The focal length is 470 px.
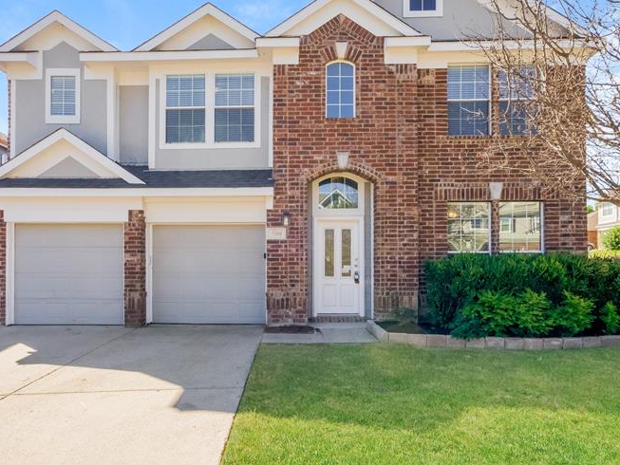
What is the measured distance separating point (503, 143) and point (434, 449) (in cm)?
707

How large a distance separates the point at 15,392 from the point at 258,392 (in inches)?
122

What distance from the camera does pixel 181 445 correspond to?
14.1 ft

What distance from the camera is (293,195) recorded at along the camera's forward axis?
32.4 ft

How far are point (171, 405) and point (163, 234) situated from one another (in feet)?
18.6

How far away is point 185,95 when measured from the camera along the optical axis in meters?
10.6

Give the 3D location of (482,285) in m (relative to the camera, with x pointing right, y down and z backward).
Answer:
(2.93, 0.88, -8.45)

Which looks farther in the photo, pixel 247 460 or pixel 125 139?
pixel 125 139

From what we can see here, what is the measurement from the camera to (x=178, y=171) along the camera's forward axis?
34.9 ft

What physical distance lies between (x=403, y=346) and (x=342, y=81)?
562 centimetres

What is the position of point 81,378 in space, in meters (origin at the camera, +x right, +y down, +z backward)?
(-3.16, 2.00, -6.35)

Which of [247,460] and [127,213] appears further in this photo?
[127,213]

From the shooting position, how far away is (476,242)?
10.7 meters

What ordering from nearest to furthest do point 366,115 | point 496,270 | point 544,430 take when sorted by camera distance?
point 544,430, point 496,270, point 366,115

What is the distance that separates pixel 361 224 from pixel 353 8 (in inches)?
181

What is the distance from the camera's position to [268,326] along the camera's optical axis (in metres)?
9.76

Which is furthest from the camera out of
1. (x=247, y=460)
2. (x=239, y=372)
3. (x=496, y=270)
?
(x=496, y=270)

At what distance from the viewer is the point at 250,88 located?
35.0ft

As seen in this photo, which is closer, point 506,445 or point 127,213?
point 506,445

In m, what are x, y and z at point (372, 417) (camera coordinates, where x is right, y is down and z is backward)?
(0.62, 1.86, -4.96)

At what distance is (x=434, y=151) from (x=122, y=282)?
24.3ft

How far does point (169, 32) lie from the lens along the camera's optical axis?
10.7m

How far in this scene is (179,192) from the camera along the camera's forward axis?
9.75 metres
